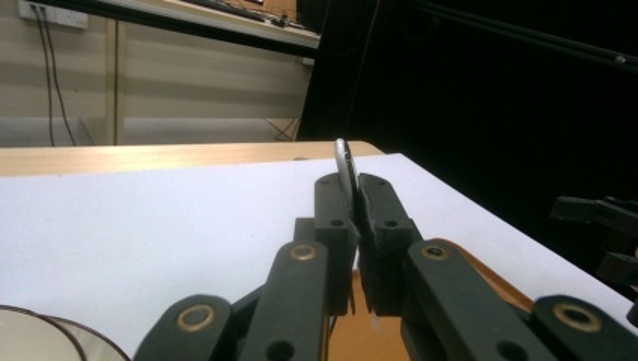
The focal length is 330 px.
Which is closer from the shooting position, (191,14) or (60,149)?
(60,149)

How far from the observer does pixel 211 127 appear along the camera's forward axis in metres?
1.685

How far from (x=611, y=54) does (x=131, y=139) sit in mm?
1716

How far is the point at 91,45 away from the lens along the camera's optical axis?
1107 millimetres

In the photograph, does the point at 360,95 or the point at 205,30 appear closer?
the point at 205,30

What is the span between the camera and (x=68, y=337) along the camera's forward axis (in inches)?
5.63

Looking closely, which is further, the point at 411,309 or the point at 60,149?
the point at 60,149

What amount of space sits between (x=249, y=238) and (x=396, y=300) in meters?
0.277

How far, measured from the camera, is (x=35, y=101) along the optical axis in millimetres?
1079

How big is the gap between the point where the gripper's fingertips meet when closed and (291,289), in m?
0.058

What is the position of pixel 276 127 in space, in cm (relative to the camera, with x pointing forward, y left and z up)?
(198.7, 26.3, 32.6)

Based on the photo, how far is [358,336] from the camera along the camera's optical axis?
0.272 meters

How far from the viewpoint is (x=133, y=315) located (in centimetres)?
23.3

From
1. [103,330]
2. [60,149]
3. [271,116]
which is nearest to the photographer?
[103,330]

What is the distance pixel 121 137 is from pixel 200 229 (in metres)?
1.254

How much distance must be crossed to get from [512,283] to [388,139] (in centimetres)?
112.2

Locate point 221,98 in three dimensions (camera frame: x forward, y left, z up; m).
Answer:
(1.517, 0.453, 0.383)

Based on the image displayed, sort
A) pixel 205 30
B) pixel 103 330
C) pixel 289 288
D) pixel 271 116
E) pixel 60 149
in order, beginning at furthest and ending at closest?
pixel 271 116 → pixel 205 30 → pixel 60 149 → pixel 103 330 → pixel 289 288

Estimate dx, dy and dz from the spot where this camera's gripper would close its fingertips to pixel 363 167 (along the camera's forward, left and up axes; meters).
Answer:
(0.475, -0.070, 0.031)

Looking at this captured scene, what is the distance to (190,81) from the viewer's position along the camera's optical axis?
1.392 meters

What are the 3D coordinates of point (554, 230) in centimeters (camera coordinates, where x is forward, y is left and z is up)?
(104.1, -75.5, -16.1)

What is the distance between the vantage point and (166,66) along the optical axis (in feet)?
4.279

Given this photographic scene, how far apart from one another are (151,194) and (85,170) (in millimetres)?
102

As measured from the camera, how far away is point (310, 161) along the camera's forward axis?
543 millimetres

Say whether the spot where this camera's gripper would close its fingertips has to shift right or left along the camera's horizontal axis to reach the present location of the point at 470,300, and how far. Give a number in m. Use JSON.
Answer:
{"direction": "right", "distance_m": 0.016}

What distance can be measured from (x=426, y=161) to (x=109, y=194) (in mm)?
1227

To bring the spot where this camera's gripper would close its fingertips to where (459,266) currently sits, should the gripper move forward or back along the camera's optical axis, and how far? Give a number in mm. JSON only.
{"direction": "back", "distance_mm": 48}
